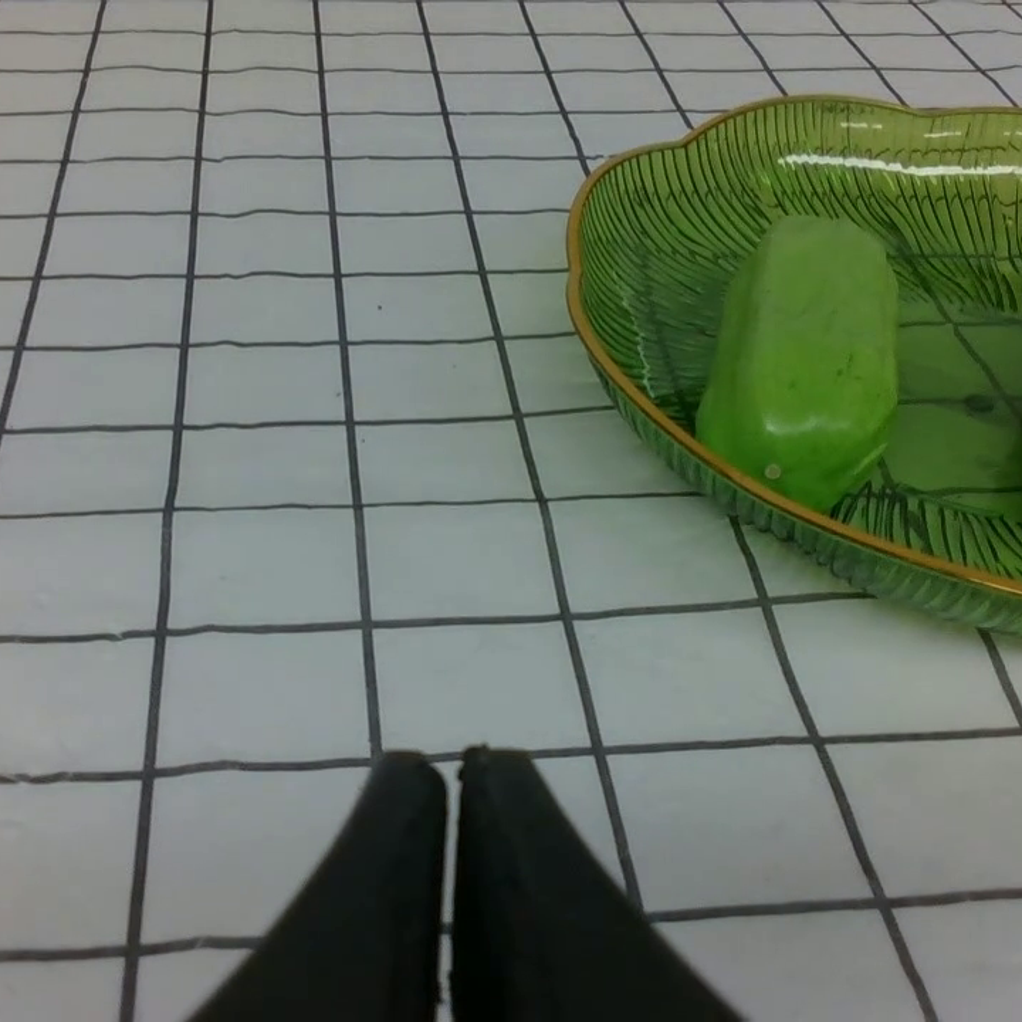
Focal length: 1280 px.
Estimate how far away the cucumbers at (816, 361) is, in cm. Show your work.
True span: about 4.7 cm
Opposite edges: (718, 336), (897, 382)
Span in pixels = sqrt((897 - 718)^2 + (382 - 336)^2) = 185 px
Depth = focal length * true span / span in pixels = 1280 * 4.7 / 185 = 32.5 cm
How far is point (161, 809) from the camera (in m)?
0.265
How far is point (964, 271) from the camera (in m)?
0.424
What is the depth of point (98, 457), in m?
0.346
